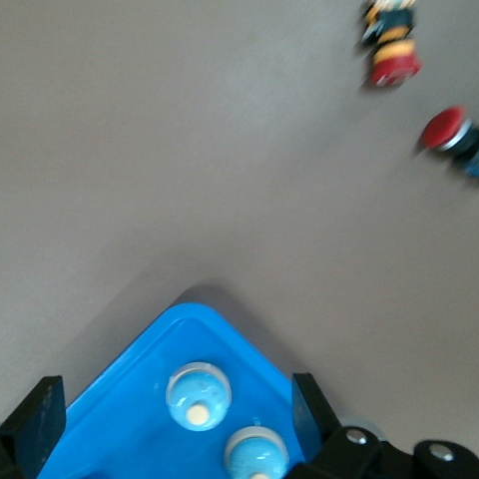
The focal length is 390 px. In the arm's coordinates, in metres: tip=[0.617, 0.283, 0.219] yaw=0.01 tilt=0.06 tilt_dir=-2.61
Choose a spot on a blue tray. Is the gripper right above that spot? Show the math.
Blue tray: pixel (123, 434)
Where the gripper would land: (202, 269)
Error right in the picture ≈ -0.087 m
Error up in the picture ≈ -0.179 m
Picture right, in the arm's axes = (cos(yaw), sin(yaw)) = (cos(0.01), sin(0.01)) = (1.000, 0.010)
Picture up, in the arm's axes = (-sin(yaw), cos(yaw)) = (-0.010, 1.000)
Move = error right × picture right + error up × picture up = -0.087 × (1.000, 0.010) + (-0.179) × (-0.010, 1.000) = (-0.085, -0.180) m
New position = tip + move = (0.617, 0.283) + (-0.085, -0.180) = (0.532, 0.103) m
Distance to move = √((-0.085)² + (-0.180)²) = 0.199 m
Lined up (within 0.02 m)? 0.199 ≥ 0.02, so no
